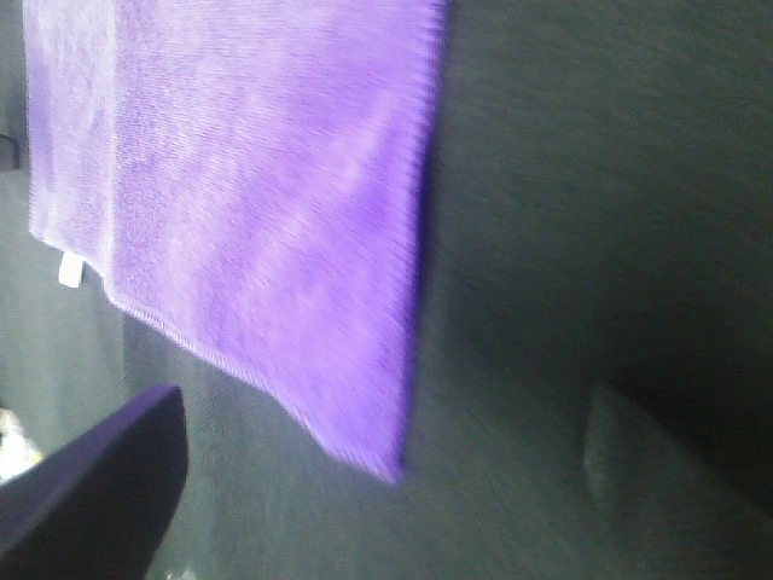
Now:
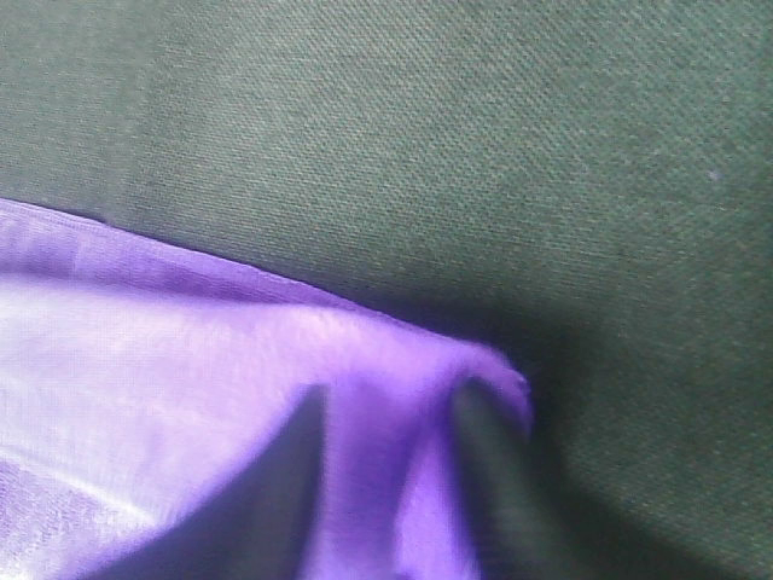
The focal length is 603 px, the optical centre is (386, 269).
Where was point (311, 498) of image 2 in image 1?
on the gripper
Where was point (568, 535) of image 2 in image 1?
on the gripper
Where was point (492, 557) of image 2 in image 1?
on the gripper
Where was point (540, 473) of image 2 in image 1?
on the gripper
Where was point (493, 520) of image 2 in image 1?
on the gripper
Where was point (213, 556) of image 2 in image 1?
on the gripper
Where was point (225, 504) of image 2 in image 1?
on the gripper
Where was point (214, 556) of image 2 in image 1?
on the gripper
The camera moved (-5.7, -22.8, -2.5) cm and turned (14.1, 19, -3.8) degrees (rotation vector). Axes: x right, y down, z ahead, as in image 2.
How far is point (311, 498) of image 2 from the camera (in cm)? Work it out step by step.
Same point in image 1: it moves with the camera, so can't triangulate
Depth by eye ~ 10.0 cm
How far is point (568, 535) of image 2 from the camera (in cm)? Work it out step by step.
Same point in image 1: it moves with the camera, so can't triangulate
Depth by eye ~ 6.8 cm
